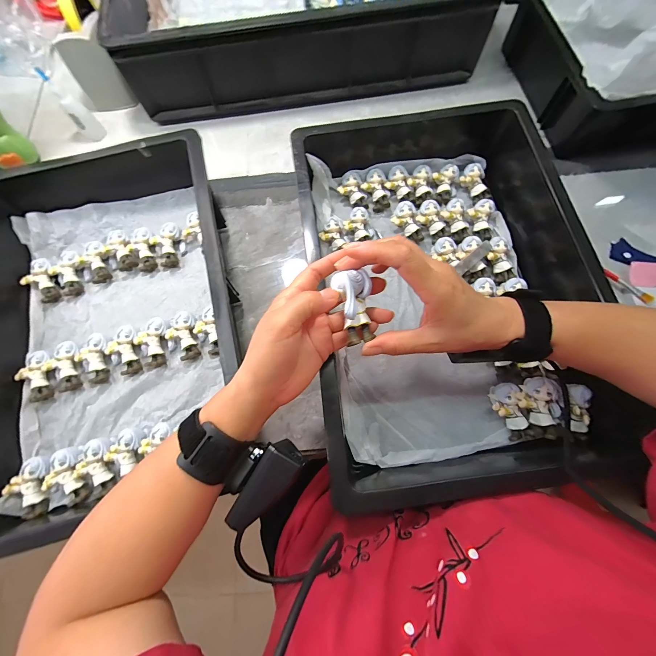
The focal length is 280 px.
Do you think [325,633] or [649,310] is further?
[649,310]

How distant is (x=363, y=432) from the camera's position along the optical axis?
1.069ft

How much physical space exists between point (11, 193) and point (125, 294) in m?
0.204

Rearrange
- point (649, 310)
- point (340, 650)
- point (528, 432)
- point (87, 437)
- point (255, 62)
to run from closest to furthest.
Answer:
point (340, 650) → point (649, 310) → point (528, 432) → point (87, 437) → point (255, 62)

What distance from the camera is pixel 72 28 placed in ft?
1.443

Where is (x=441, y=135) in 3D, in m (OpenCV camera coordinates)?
(0.174, -0.295, 0.432)

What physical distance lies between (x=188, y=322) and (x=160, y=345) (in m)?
0.048

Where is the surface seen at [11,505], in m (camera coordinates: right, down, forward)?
(-0.352, 0.197, 0.314)

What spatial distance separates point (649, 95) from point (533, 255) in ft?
0.735

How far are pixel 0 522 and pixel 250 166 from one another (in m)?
0.551

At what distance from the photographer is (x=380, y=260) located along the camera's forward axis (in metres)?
0.200

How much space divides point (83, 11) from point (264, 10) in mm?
295

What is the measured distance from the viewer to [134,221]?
0.429 m

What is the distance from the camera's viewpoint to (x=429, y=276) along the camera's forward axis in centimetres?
20.5

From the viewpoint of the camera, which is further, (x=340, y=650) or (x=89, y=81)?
(x=89, y=81)

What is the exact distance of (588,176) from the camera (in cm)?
40.5

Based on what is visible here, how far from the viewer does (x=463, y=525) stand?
224 mm

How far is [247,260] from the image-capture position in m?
0.414

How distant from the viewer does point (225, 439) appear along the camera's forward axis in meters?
0.206

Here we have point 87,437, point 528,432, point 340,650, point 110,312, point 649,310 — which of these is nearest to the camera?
point 340,650

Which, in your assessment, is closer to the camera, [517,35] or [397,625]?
[397,625]

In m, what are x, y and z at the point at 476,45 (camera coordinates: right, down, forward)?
(0.234, -0.444, 0.445)

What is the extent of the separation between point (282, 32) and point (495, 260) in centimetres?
46.4
